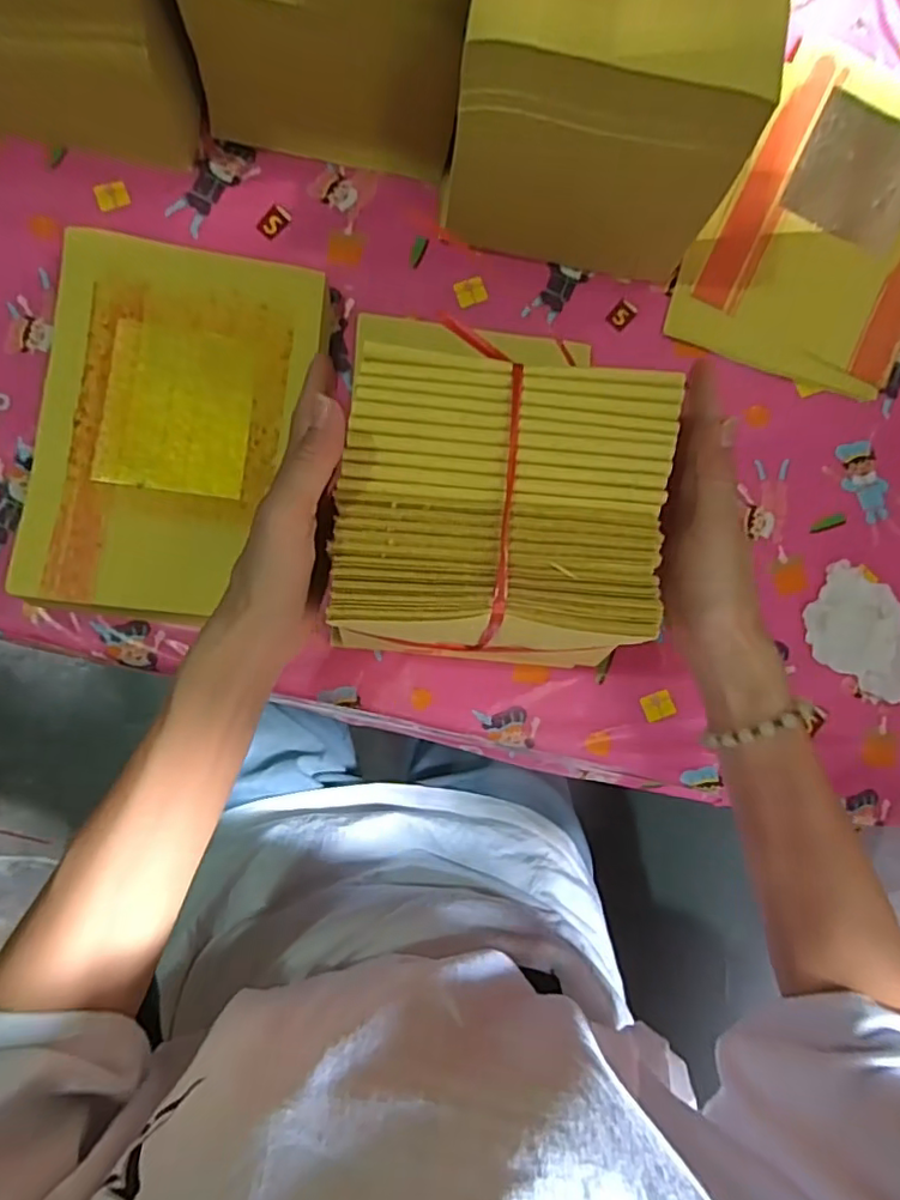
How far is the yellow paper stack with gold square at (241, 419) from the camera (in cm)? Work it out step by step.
Endpoints: (198, 249), (136, 617)
Real size ~ 23.8 cm
Apparent size = sqrt((198 - 136)**2 + (617 - 249)**2) = 373 px
Focal length ~ 670 px
Depth = focal length * real size / apparent size = 670 * 23.8 / 373 = 42.8 cm
